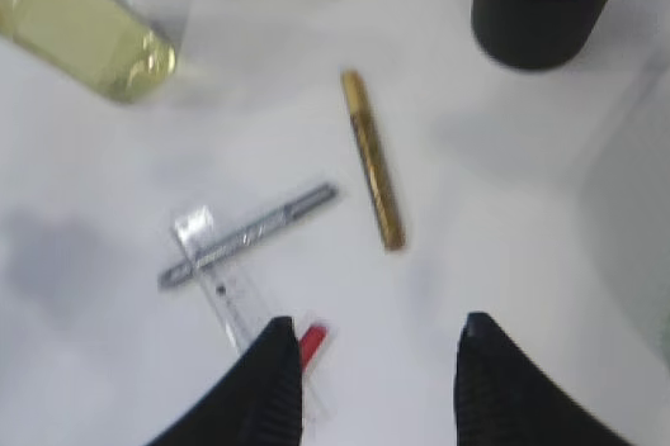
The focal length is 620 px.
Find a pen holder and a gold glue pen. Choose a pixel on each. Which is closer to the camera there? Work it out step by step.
Pen holder: at (548, 10), depth: about 32.6 cm
Gold glue pen: at (372, 160), depth: about 40.2 cm
Comparison: 32.6 < 40.2
Closer: pen holder
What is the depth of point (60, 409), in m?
0.403
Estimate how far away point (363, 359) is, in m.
0.387
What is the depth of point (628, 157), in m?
0.395
